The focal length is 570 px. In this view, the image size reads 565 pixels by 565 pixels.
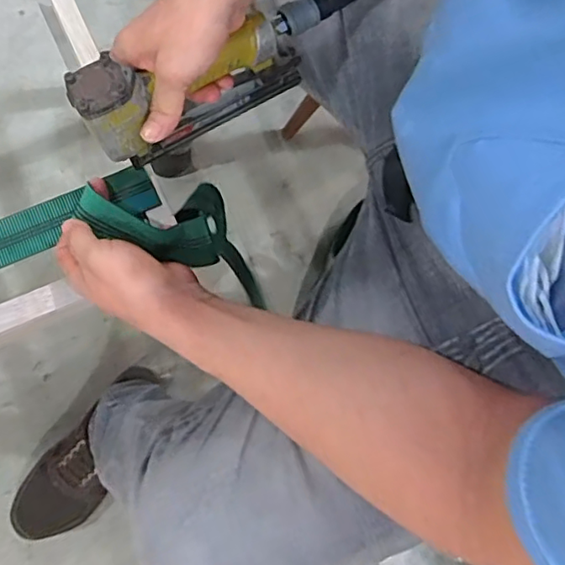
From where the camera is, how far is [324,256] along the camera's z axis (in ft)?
3.305

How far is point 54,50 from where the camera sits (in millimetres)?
984

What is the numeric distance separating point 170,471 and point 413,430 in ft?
0.615

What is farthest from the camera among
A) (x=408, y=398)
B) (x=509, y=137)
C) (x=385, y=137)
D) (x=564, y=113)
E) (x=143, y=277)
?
(x=385, y=137)

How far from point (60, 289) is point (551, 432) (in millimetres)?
384

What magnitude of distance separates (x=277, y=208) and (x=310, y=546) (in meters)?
0.663

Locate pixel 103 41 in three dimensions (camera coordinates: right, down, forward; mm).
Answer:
(-343, -465, 999)

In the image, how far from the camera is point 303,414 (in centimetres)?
40.2

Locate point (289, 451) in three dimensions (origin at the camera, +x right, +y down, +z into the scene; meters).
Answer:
(0.000, 0.112, 0.443)

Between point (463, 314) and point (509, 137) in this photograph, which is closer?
point (509, 137)

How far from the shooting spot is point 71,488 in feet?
2.715

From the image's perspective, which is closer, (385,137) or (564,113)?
(564,113)

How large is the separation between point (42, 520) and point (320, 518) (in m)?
0.555

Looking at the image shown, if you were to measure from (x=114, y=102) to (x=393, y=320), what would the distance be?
26.3 centimetres

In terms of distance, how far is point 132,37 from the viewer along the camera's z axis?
404 millimetres

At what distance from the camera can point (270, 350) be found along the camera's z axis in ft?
1.356

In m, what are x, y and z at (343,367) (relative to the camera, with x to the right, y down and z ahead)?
(0.035, 0.049, 0.398)

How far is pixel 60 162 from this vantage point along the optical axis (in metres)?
0.944

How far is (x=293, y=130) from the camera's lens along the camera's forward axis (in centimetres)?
102.7

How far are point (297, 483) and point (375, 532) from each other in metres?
0.059

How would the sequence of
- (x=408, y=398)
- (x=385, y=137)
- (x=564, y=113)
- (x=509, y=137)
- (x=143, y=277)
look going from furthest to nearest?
(x=385, y=137)
(x=143, y=277)
(x=408, y=398)
(x=509, y=137)
(x=564, y=113)

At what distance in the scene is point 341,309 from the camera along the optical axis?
1.572ft

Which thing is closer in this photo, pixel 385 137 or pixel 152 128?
pixel 152 128
